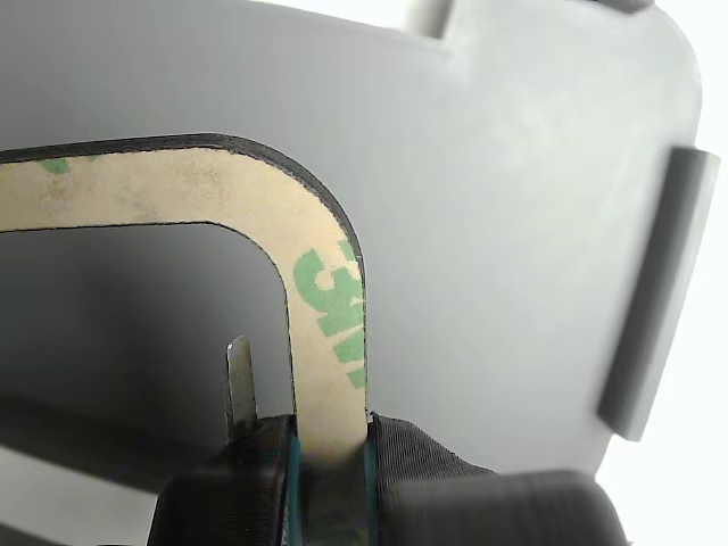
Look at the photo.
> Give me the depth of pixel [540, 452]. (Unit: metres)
I'd estimate 0.239 m.
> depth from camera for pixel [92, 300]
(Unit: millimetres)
It's roughly 226 mm from the lens.
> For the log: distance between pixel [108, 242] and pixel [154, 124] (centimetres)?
About 3.8 cm apart.
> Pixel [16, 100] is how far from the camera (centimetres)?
Roughly 21.2 cm from the viewpoint.
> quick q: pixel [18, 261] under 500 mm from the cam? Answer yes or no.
Yes
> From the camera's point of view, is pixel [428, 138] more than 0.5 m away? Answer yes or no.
No
